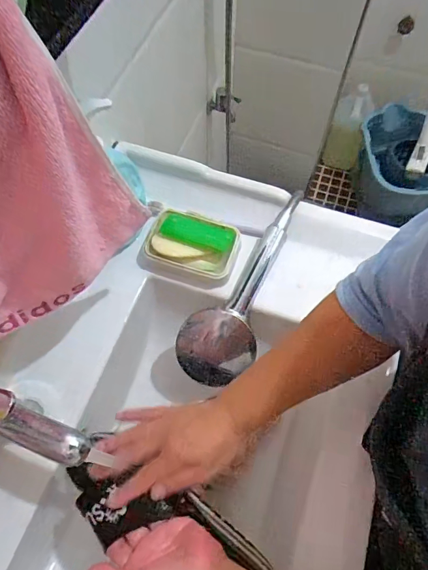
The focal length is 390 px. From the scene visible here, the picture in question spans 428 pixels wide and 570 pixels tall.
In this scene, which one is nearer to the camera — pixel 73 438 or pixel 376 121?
pixel 73 438

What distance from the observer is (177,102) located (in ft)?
3.617

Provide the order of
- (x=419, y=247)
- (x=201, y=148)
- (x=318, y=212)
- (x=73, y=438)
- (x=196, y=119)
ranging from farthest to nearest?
1. (x=201, y=148)
2. (x=196, y=119)
3. (x=318, y=212)
4. (x=73, y=438)
5. (x=419, y=247)

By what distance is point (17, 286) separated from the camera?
1.200 feet

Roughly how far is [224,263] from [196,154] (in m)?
0.890

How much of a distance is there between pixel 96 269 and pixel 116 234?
4.6cm

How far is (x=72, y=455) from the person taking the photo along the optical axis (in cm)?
35.9

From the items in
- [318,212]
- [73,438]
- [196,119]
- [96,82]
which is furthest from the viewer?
[196,119]

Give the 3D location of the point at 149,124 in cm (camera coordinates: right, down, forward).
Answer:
(-19.9, -49.2, 120.8)

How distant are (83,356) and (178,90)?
0.811 metres

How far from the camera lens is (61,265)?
0.382 metres

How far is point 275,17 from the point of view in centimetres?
101.1

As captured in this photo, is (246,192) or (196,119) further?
(196,119)

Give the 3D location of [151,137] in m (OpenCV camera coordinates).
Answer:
(-0.202, -0.471, 1.264)

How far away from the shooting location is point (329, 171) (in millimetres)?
1627

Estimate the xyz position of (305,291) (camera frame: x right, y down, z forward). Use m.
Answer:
(0.126, 0.009, 0.546)

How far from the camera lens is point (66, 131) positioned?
11.84 inches

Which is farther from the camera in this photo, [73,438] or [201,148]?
[201,148]

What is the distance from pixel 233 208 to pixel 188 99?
63.9 cm

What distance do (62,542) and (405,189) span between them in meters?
1.266

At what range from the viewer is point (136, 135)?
125.2 cm

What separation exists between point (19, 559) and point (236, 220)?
0.533m

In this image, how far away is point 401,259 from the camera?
1.086 ft
